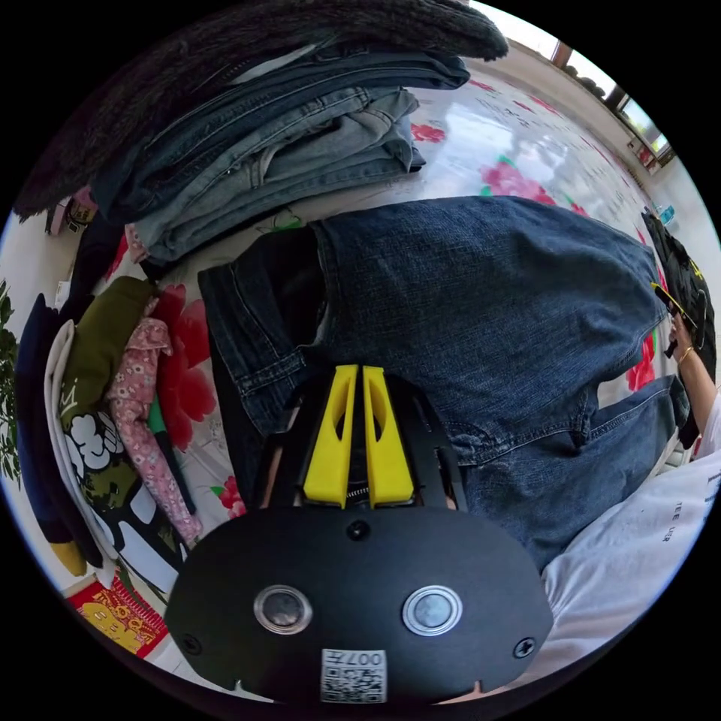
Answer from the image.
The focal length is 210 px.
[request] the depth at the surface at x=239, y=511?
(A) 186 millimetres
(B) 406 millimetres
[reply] A
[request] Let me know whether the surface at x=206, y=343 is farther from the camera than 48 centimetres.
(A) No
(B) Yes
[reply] A
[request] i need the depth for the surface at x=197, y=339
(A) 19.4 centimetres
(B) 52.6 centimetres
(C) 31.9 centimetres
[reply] A
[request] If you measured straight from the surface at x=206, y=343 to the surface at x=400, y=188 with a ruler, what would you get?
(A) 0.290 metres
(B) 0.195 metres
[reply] A
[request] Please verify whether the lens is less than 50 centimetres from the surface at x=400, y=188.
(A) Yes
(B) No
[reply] A
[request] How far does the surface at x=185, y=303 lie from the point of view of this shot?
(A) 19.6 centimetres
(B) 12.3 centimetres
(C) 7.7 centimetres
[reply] A
